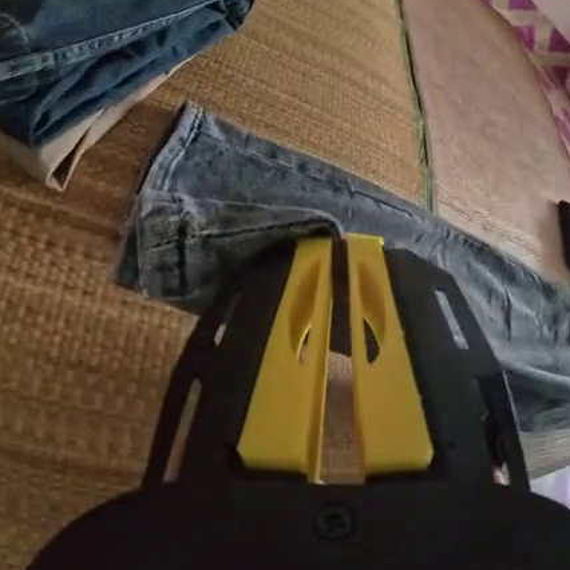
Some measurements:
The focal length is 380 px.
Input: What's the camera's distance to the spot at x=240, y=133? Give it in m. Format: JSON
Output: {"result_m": 0.52}
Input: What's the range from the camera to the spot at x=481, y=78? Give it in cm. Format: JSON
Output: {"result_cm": 118}
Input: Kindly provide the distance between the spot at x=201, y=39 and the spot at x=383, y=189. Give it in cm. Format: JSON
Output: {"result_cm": 40}
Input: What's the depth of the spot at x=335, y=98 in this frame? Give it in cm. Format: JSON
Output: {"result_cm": 66}
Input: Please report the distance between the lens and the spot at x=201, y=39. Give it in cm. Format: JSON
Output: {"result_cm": 51}
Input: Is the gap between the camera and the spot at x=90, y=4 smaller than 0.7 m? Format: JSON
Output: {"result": true}
